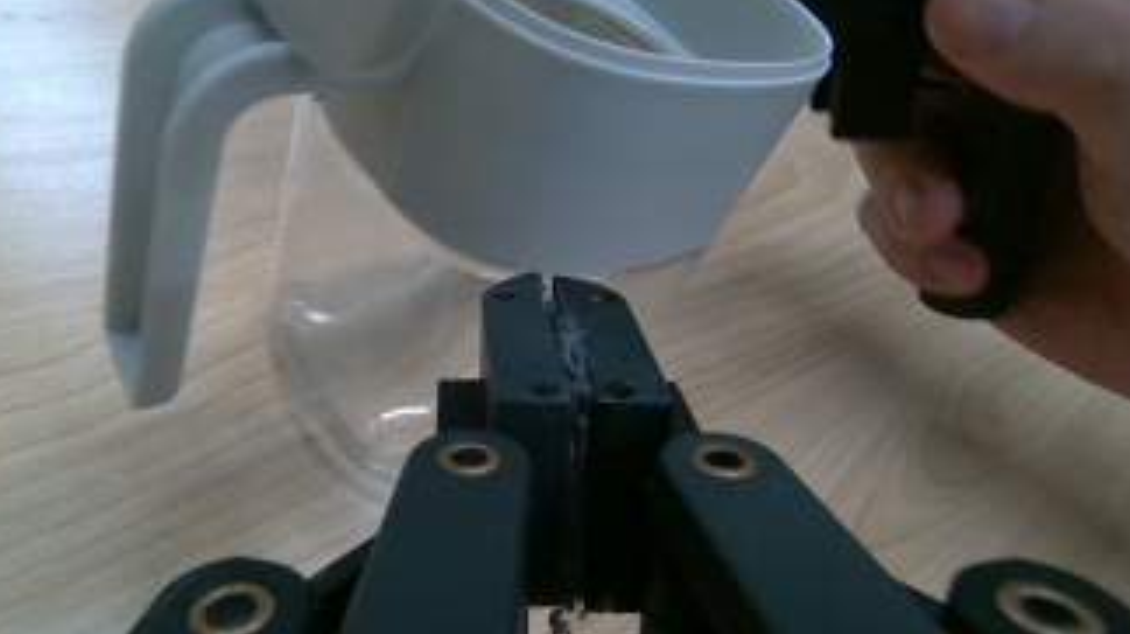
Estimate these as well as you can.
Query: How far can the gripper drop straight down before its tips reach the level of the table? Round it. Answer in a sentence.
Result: The drop is 7 cm.
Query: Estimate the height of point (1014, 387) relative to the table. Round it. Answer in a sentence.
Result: It's 0 cm up.
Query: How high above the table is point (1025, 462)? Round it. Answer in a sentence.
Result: It's 0 cm up.
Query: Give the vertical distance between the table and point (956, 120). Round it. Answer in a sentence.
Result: It's 9 cm up.
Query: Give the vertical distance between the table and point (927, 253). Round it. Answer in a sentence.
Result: Its height is 6 cm.
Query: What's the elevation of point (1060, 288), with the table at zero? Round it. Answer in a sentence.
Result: Its height is 6 cm.
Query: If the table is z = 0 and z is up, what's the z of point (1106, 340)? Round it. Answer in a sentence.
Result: It's 6 cm up.
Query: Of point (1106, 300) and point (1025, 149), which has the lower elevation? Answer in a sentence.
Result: Point (1106, 300) is lower.
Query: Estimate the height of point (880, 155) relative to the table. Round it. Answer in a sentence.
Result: Its height is 7 cm.
